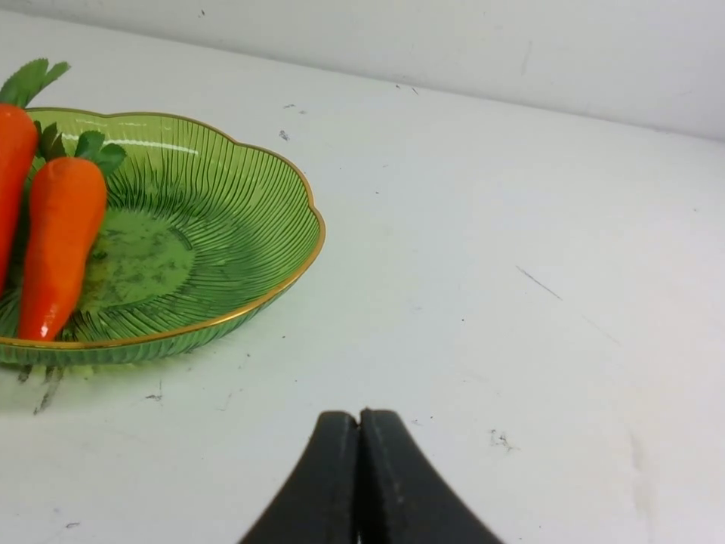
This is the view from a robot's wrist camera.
- Please tell me the depth of the point at (533, 491) as seen from the camera. Answer in a sentence.
- The point at (533, 491) has a depth from the camera of 30.5 cm.
- dist the point at (642, 427) to the point at (188, 304)? Answer in a sentence.
- Measured in 3D, the distance from the point at (642, 427) to the point at (188, 304) is 24.4 cm.
- Is the point at (188, 304) in excess of 20 cm from the lens? Reply YES or NO.
- YES.
- Work out which of the point at (392, 440) and the point at (445, 100) is closer to the camera. Answer in a sentence.
- Of the two, the point at (392, 440) and the point at (445, 100), the one nearest the camera is the point at (392, 440).
- Not the pixel distance, the real one: how far is the point at (445, 100) from the point at (492, 219)? Reply in plain English.
- Straight-line distance, the point at (445, 100) to the point at (492, 219): 25.2 cm.
